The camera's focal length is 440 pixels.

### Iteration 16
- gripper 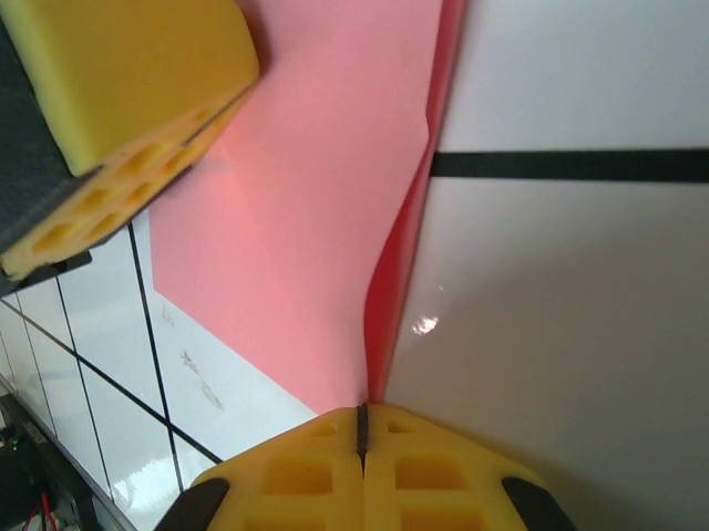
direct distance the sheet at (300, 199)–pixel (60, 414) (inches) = 12.1

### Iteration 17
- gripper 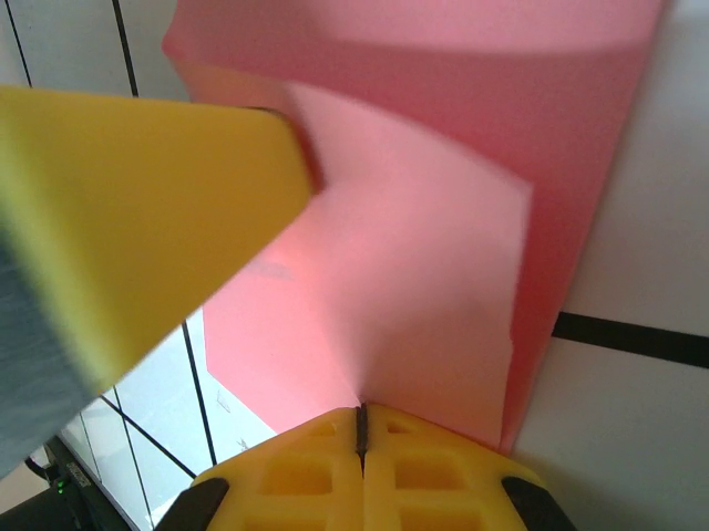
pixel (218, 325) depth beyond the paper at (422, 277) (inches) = 2.2
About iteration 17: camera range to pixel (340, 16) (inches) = 2.8
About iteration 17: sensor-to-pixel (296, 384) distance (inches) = 4.4
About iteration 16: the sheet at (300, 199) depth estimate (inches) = 3.6
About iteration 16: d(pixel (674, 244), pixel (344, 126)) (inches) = 2.1
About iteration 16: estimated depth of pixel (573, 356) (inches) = 2.5
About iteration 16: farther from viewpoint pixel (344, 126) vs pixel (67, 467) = pixel (67, 467)
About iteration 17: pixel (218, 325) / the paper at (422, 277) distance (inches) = 3.1
